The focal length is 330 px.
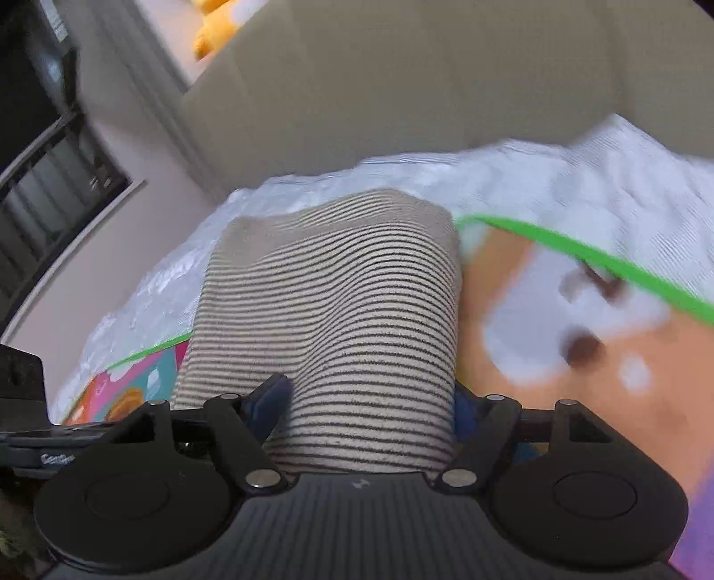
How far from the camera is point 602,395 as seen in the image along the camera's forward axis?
4.60 inches

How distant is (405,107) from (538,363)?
0.354 m

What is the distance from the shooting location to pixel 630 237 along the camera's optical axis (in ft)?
0.537

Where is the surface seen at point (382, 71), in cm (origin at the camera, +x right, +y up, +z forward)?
(3.0, 28.7, 34.3)

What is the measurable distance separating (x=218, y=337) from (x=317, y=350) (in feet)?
0.192

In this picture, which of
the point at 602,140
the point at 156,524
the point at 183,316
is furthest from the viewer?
the point at 183,316

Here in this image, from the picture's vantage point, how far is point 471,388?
159mm

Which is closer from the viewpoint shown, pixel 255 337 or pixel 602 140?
pixel 255 337

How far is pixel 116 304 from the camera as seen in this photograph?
51.60 inches

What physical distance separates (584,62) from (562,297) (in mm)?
247

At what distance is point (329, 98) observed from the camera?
0.422 m

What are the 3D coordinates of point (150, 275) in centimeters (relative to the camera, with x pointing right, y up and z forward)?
(-47.5, 6.2, 65.7)

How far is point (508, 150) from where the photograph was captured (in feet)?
1.002

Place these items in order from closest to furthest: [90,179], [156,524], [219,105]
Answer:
[156,524], [219,105], [90,179]

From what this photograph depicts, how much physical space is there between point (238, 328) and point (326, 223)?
0.237 ft

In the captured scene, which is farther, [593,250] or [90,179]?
[90,179]

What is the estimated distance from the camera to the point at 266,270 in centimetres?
16.9

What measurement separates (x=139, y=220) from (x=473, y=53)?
160.0cm

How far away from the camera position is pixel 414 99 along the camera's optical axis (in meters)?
0.350

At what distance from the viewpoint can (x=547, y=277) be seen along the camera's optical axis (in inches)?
6.90

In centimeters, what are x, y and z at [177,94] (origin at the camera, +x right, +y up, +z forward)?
(-87.6, 100.8, 121.1)

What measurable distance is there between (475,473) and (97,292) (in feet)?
5.710

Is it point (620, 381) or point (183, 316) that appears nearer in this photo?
point (620, 381)
